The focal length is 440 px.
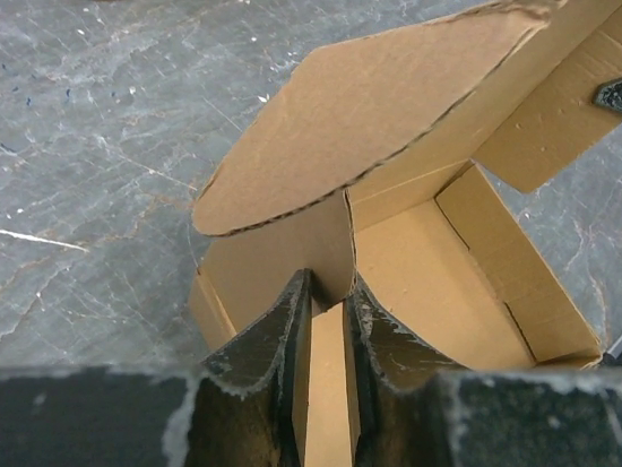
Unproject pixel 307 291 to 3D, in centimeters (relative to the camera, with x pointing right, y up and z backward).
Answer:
(-0.1, -1.7, -12.9)

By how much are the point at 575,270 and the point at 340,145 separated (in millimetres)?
440

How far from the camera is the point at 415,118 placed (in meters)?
0.11

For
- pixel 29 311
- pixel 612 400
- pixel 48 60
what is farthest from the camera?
pixel 48 60

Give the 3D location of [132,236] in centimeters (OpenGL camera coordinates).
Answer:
(-12.5, -0.2, -31.4)

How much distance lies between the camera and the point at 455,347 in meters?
0.36

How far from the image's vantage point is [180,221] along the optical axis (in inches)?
13.04

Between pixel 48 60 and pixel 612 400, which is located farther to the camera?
pixel 48 60

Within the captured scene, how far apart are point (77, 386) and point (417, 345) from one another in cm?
6.4

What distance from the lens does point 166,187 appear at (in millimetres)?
339

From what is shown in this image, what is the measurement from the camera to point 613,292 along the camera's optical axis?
1.515 ft

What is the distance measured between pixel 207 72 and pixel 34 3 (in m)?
0.14

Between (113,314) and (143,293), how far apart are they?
0.02 metres

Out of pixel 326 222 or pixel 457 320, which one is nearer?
pixel 326 222

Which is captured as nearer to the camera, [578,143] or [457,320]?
[578,143]

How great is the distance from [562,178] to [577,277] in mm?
131

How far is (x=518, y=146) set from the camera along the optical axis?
325 millimetres

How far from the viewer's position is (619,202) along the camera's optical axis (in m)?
0.53

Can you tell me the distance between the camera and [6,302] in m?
0.27

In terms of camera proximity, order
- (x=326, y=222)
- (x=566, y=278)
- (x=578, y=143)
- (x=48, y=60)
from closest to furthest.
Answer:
(x=326, y=222) → (x=578, y=143) → (x=48, y=60) → (x=566, y=278)

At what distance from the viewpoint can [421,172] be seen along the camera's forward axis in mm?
319

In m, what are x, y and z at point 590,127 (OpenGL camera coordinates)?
(0.191, 0.073, -0.289)

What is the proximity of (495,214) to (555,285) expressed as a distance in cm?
7.4
